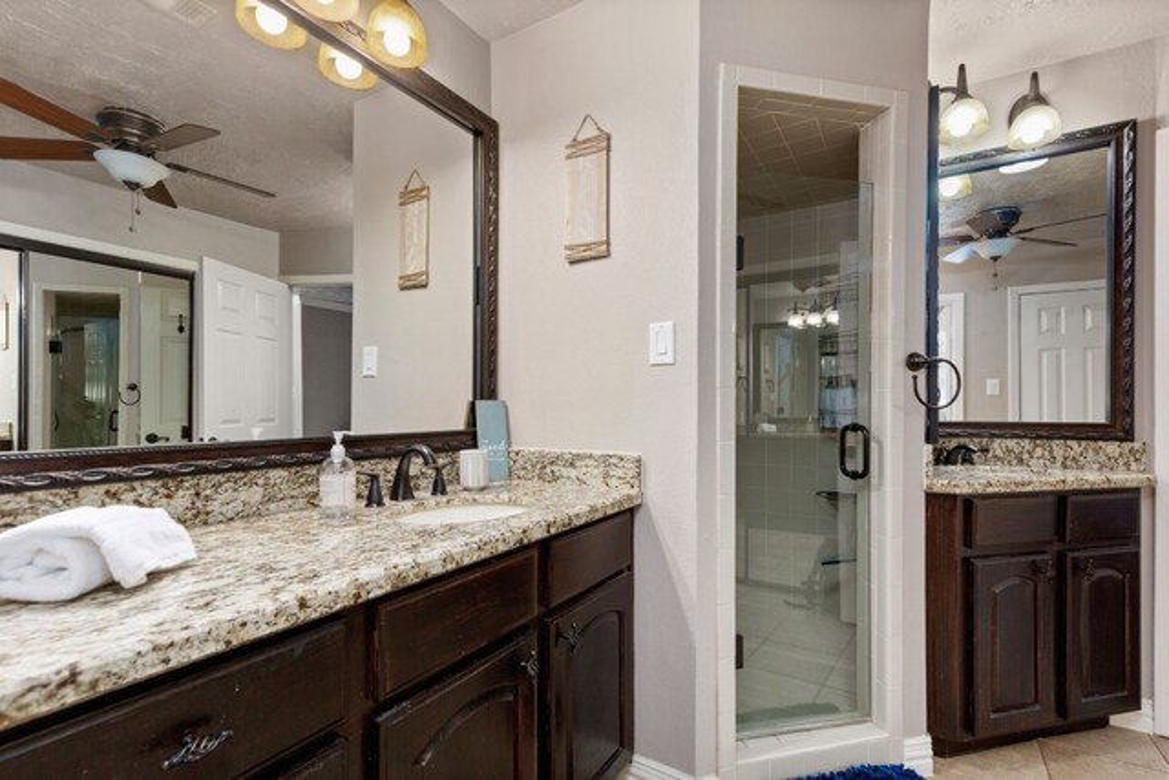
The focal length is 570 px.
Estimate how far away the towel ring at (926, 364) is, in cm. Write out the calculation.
Opposite edges: (937, 356), (938, 411)
Physical span ~ 17.3 cm
Apparent span = sqrt((938 - 937)**2 + (411 - 356)**2) = 55 px
Depth = focal length * physical span / apparent span = 570 * 17.3 / 55 = 179.3 cm
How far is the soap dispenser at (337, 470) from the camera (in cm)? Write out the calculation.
Opposite edges: (338, 430), (338, 520)
Physical span ~ 20.1 cm
Apparent span = 520 - 430 = 90 px
Depth = focal length * physical span / apparent span = 570 * 20.1 / 90 = 127.3 cm
